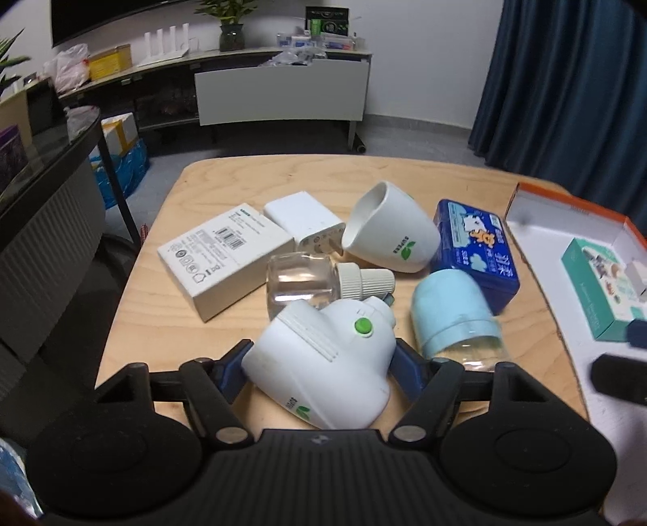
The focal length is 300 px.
- depth of point (446, 402)
Give it in cm. Leave out the unit.
= 7.3
- For this image, determine the depth of point (476, 178). Give it in cm. Leave out the unit.
= 33.1
- Camera distance of point (366, 43), in cm? Leave out the unit.
= 110.6
- So is point (434, 83) further from the camera than 200 centimetres, would you say? Write 1 for yes and 0 for no.
= 0
- Tell me which of point (502, 320) and point (220, 148) sits nearer to the lens.
= point (502, 320)
